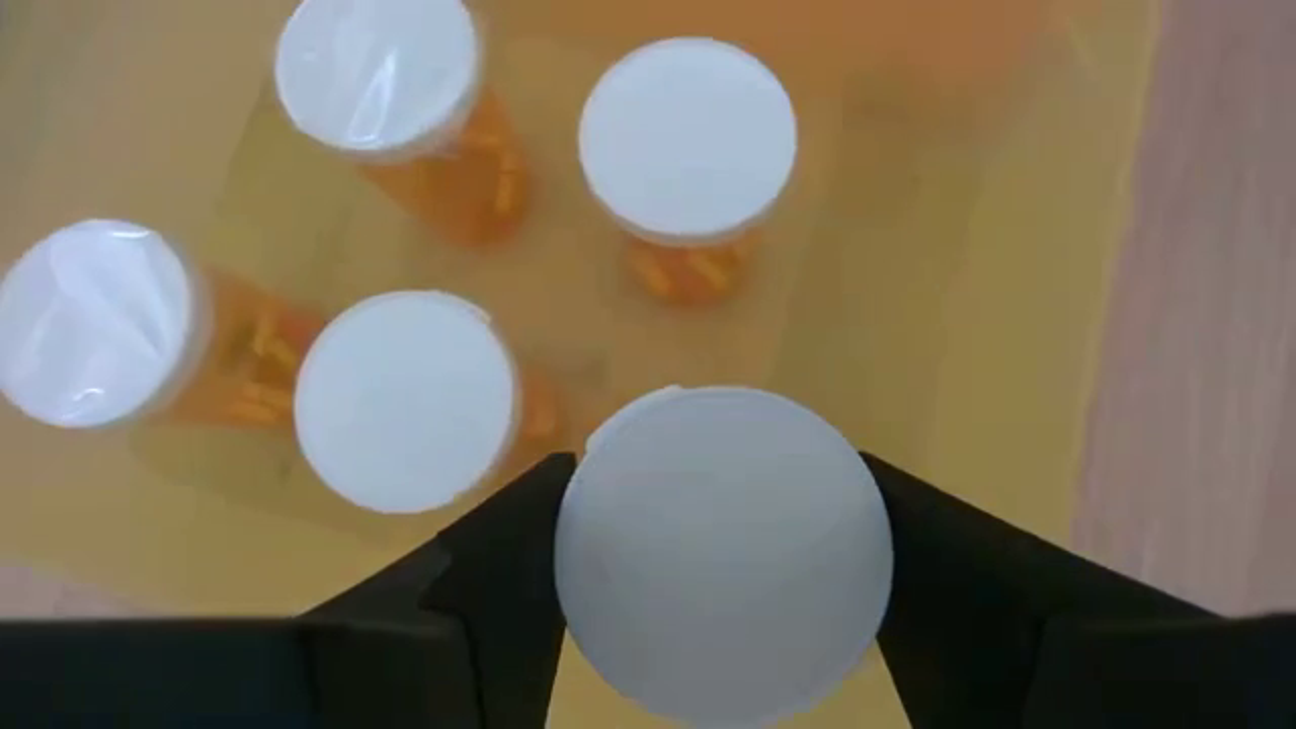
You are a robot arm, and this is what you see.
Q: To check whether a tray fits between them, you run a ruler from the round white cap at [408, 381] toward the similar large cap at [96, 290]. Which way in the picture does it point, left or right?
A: Left.
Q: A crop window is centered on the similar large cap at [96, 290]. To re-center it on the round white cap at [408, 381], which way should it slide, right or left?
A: Right.
